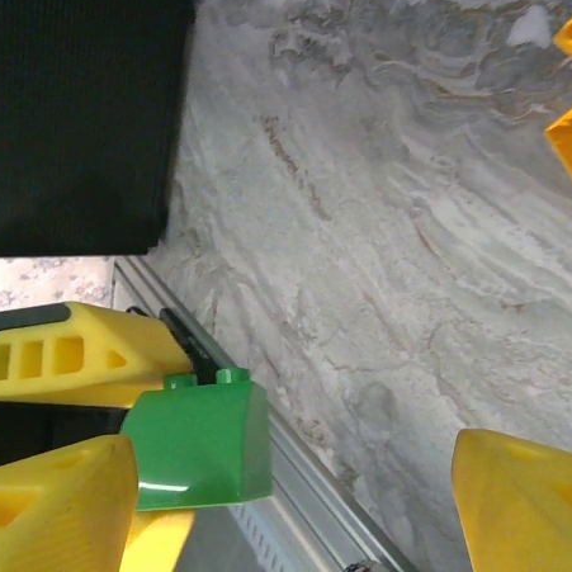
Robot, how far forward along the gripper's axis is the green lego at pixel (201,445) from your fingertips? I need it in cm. Around 1.5 centimetres to go.
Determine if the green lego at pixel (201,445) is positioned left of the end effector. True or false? true
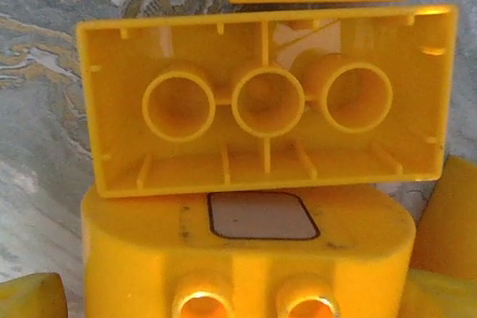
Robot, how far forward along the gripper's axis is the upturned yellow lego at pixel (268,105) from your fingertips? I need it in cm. Around 0.7 centimetres to go.
